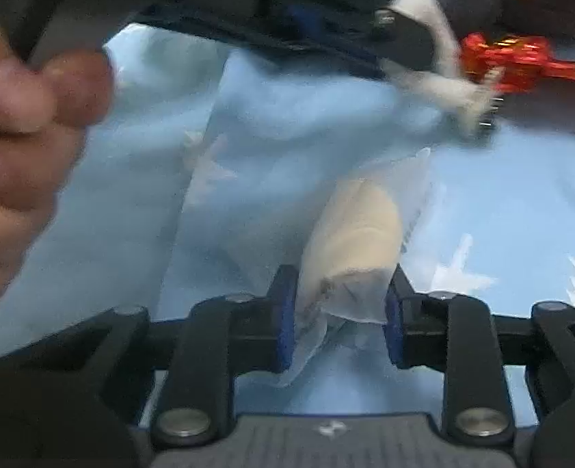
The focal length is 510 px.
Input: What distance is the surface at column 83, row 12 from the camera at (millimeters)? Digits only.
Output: 117
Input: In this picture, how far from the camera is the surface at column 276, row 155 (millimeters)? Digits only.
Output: 227
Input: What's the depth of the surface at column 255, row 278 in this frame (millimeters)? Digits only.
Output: 186
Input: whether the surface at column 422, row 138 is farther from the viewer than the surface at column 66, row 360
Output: yes
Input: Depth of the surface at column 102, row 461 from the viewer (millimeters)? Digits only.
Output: 53
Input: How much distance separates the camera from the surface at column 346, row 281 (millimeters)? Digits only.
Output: 124
